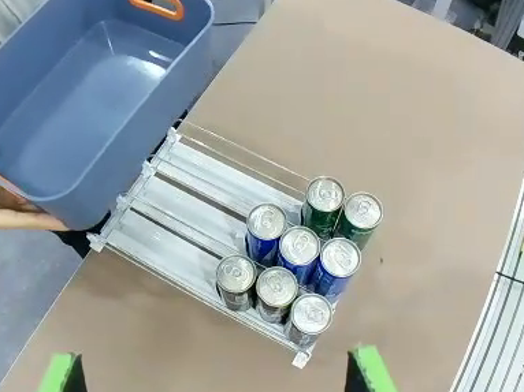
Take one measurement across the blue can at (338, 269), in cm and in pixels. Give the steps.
True span ≈ 4.5 cm
Edges: (320, 259), (351, 277)
Span in the image = √((351 - 320)² + (277 - 259)²) = 36 px
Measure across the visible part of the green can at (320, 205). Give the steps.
True span ≈ 4.8 cm
Edges: (304, 201), (339, 211)
Span in the image = √((339 - 304)² + (211 - 201)²) = 36 px
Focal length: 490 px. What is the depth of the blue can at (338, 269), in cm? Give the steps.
Depth = focal length × true span / span in the image = 490 × 4.5 / 36 = 61.2 cm
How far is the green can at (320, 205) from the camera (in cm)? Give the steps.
Depth = focal length × true span / span in the image = 490 × 4.8 / 36 = 65.3 cm
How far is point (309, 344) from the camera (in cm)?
66.0
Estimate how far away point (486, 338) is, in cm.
79.7
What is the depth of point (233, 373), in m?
0.68
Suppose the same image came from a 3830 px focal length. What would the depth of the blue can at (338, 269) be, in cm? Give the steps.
Depth = focal length × true span / span in the image = 3830 × 4.5 / 36 = 478.8 cm
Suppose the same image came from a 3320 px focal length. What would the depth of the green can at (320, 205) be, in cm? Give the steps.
Depth = focal length × true span / span in the image = 3320 × 4.8 / 36 = 442.7 cm
